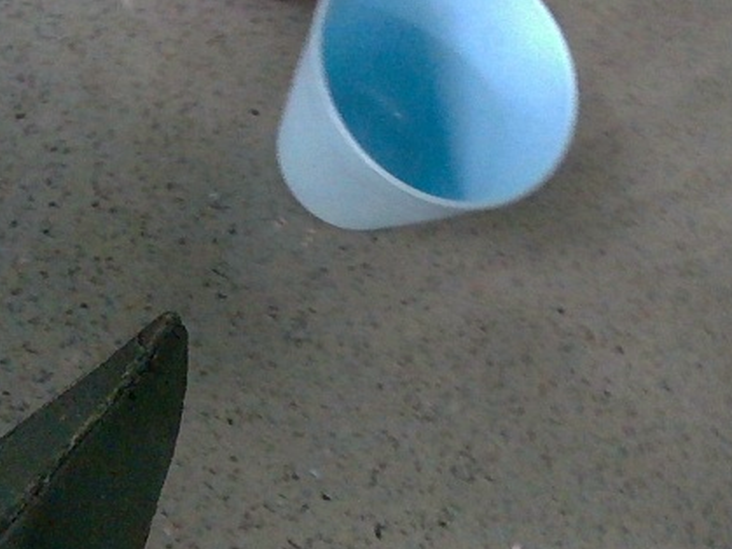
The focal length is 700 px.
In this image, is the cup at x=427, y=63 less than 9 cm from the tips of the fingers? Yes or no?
No

